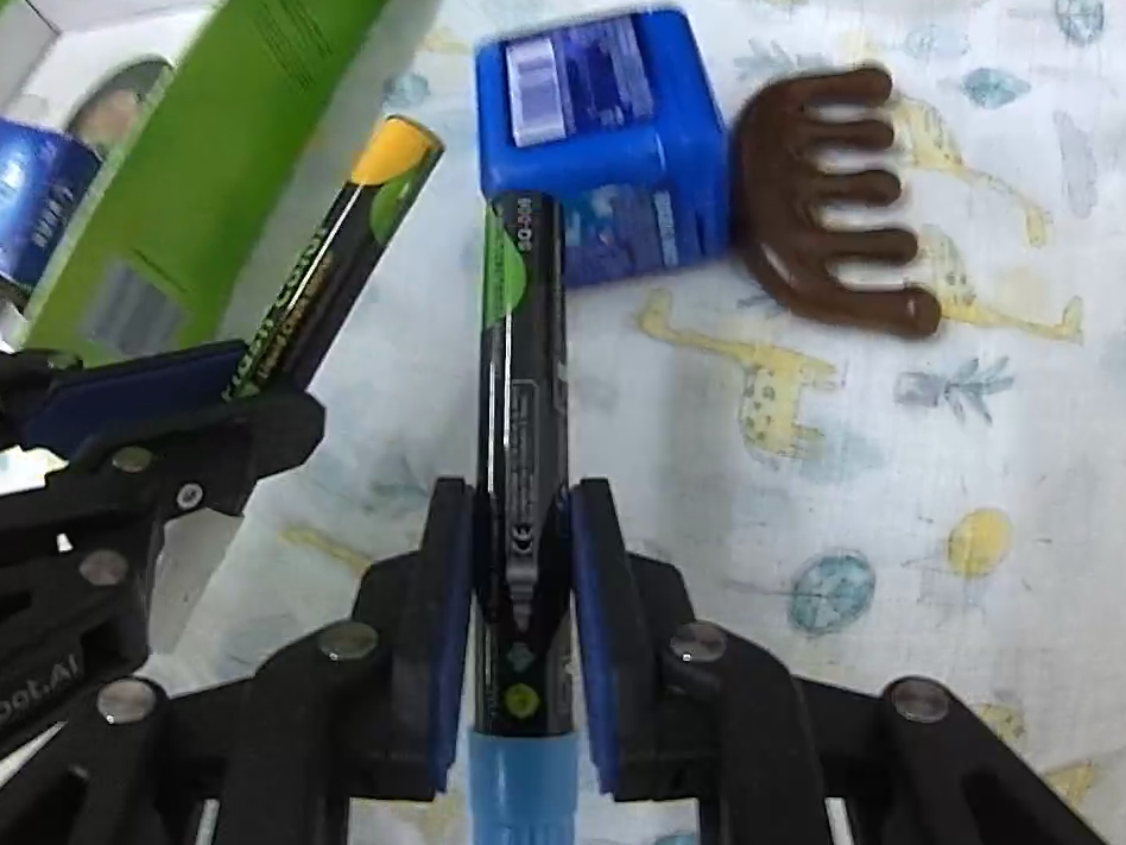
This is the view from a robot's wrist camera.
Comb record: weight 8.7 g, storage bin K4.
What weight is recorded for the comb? 8.7 g
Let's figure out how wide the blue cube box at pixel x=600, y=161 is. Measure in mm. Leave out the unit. 56
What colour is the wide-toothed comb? The comb is brown.
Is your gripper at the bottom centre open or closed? It is closed around an object.
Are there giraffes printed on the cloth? Yes, there are.
